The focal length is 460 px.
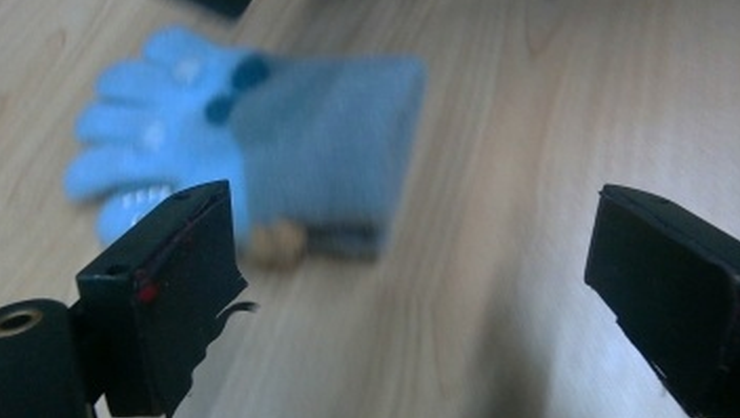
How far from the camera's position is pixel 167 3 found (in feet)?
0.73

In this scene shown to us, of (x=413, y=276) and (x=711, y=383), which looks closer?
(x=711, y=383)

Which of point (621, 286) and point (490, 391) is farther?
point (490, 391)

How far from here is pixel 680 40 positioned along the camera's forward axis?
0.557ft

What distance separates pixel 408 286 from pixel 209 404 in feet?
0.22

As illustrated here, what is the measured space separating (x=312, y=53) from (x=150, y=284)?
0.15 meters

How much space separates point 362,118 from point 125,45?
145 millimetres

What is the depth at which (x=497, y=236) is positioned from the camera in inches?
5.72

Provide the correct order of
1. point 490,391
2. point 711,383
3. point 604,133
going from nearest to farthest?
point 711,383
point 490,391
point 604,133

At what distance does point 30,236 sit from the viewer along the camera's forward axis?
170 mm

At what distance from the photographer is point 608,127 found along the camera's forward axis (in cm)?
15.7

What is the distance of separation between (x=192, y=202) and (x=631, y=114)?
0.488 feet

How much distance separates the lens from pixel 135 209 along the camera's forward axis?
0.499 ft

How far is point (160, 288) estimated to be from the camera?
0.222ft

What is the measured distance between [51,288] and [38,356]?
126 mm

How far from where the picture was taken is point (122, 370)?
0.216 ft

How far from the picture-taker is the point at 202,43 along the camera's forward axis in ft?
0.57

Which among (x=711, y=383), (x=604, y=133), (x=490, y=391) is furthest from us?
(x=604, y=133)

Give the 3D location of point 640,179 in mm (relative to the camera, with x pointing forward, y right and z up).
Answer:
(147, 88, 10)

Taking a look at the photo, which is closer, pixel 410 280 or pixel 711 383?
pixel 711 383

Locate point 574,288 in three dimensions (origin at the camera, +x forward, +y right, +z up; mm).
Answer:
(135, 60, -23)

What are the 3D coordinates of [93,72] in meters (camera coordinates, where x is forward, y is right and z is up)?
(0.207, -0.127, 0.063)

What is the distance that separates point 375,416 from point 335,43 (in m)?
0.15
